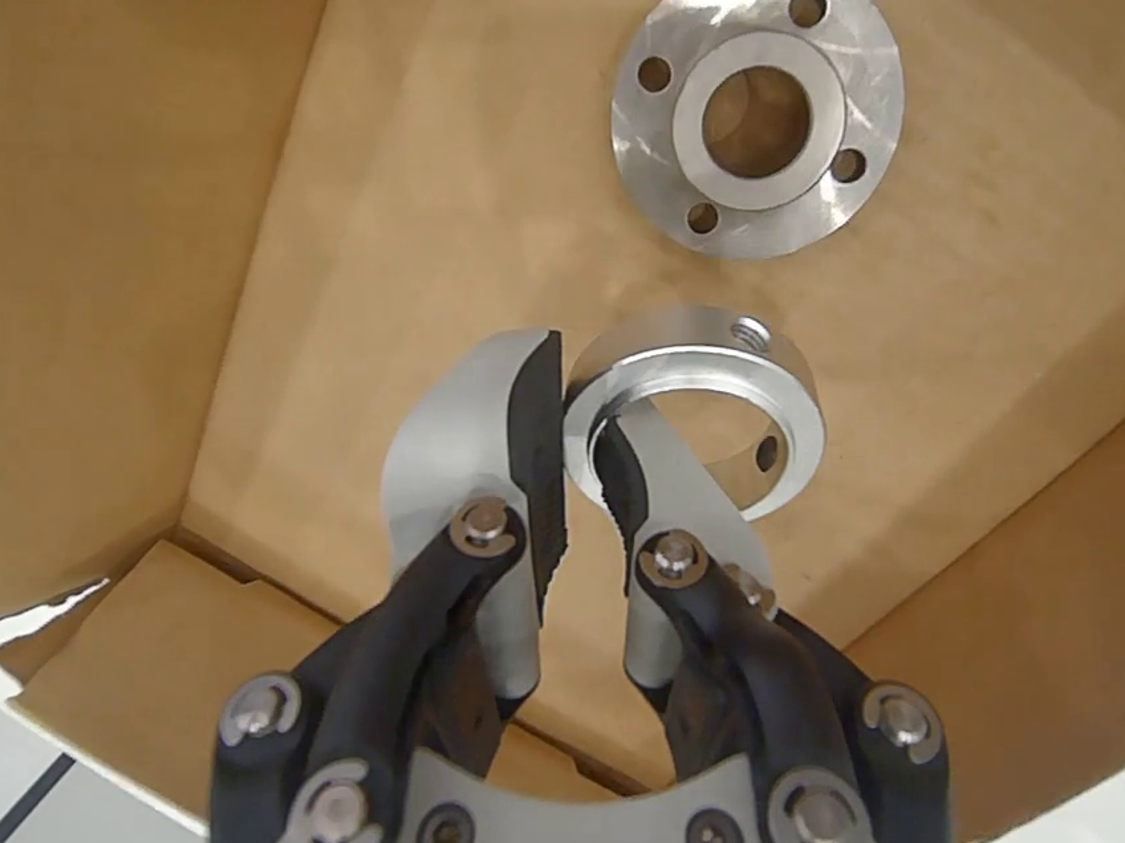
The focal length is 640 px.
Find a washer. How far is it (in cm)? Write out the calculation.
Position in the image: (780, 13)
Opposite edges: (612, 106), (904, 106)
Size in the image = 904 − 612 = 292 px
True size ≈ 5.5 cm
Distance = focal length × true size / size in the image = 640 × 5.5 / 292 = 12.1 cm
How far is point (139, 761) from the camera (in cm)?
18.0
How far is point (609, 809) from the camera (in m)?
0.06
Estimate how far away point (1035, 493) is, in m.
0.15
